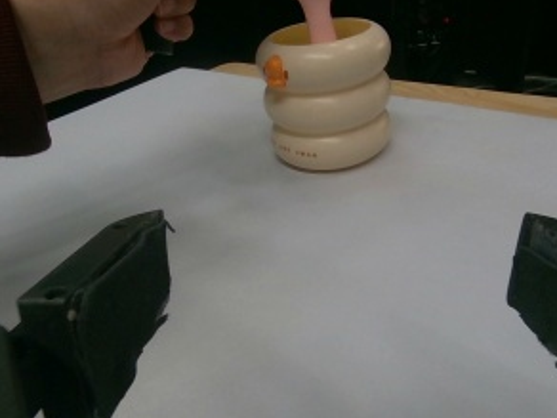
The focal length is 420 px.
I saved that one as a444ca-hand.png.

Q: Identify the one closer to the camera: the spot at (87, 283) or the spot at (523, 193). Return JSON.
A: {"answer": "spot at (87, 283)"}
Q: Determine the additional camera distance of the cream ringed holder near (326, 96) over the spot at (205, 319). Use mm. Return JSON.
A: {"answer_mm": 68}
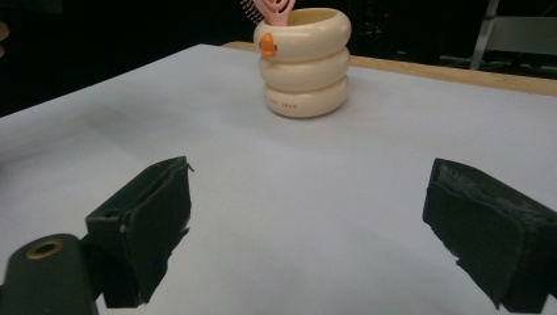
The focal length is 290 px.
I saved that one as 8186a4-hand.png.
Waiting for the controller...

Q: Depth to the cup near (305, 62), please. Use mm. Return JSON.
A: {"answer_mm": 285}
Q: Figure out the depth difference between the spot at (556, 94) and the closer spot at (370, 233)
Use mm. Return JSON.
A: {"answer_mm": 140}
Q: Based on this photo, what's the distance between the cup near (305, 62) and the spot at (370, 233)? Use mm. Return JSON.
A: {"answer_mm": 176}
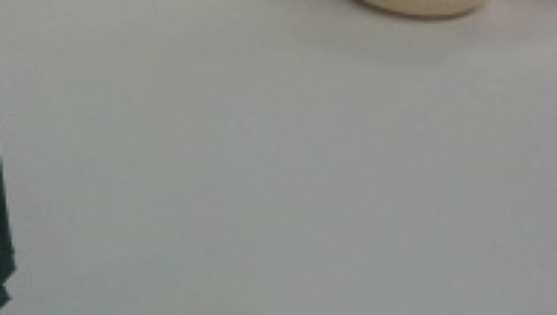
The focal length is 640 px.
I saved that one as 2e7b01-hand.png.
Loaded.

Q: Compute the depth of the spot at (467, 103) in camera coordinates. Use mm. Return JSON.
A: {"answer_mm": 308}
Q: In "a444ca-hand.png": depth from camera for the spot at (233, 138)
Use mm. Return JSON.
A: {"answer_mm": 420}
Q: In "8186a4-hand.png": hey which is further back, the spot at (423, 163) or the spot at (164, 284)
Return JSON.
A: {"answer": "spot at (423, 163)"}
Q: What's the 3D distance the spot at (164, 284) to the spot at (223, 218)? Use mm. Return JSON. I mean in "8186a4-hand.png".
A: {"answer_mm": 60}
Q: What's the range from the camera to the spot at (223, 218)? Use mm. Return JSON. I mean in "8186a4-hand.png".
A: {"answer_mm": 221}
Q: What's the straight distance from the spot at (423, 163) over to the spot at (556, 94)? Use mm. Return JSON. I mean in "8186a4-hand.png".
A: {"answer_mm": 235}
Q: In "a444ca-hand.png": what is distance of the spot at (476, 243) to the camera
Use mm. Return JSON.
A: {"answer_mm": 239}
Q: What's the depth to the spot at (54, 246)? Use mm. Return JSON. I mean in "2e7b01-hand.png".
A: {"answer_mm": 215}
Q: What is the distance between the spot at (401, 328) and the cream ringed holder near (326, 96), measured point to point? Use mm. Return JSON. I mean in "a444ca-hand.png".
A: {"answer_mm": 171}
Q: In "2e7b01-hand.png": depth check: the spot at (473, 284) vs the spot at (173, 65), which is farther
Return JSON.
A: {"answer": "spot at (173, 65)"}
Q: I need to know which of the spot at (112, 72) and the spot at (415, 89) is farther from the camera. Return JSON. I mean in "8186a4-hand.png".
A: {"answer": "spot at (112, 72)"}
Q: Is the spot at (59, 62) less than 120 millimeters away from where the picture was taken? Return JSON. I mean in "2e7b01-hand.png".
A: {"answer": false}
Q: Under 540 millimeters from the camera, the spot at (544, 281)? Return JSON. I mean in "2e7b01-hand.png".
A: {"answer": true}
